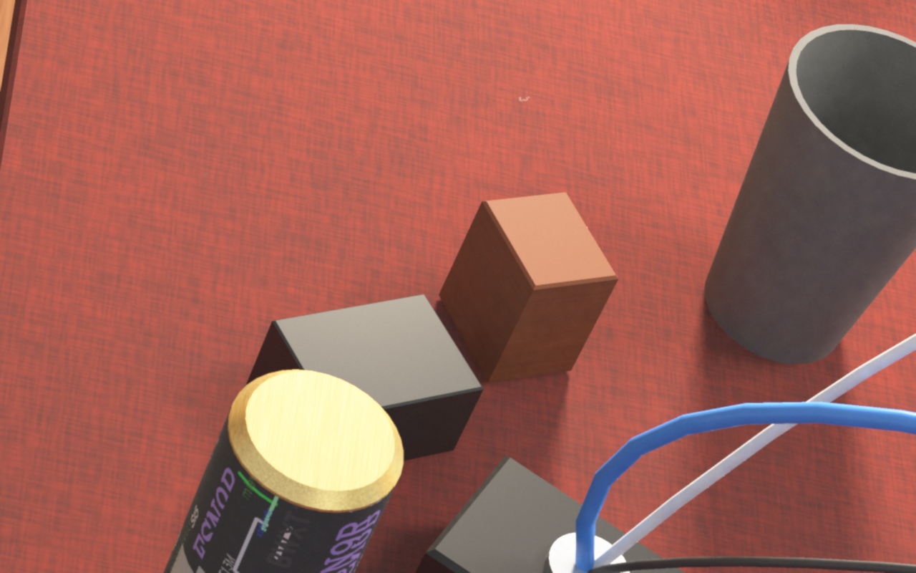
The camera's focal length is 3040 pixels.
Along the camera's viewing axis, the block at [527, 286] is 1.081 m out.
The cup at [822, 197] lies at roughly 1.105 m from the camera.
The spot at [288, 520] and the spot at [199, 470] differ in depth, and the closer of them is the spot at [288, 520].
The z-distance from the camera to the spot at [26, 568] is 0.986 m.
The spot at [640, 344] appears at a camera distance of 1.154 m.
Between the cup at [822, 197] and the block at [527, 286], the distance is 0.115 m.
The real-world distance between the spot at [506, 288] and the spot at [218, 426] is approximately 0.117 m.
